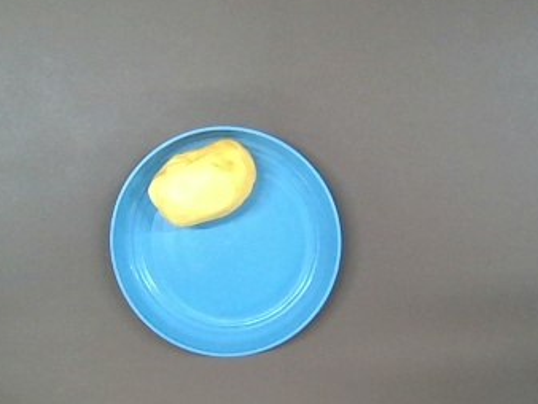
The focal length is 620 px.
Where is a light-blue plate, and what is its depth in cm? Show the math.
Position in the image: (231, 287)
Edge pixels: (110, 240), (341, 240)
Size in pixels = 341 − 110 = 231 px
Actual size ≈ 20.0 cm
Distance = focal length × actual size ÷ size in pixels = 620 × 20.0 ÷ 231 = 53.7 cm
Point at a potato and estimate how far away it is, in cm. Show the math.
Position in the image: (202, 183)
Edge pixels: (153, 202), (255, 166)
Size in pixels = √((255 − 153)² + (202 − 166)²) = 108 px
Actual size ≈ 8.9 cm
Distance = focal length × actual size ÷ size in pixels = 620 × 8.9 ÷ 108 = 51.1 cm
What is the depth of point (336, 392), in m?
0.565
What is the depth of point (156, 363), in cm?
56.7
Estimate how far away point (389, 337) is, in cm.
55.8
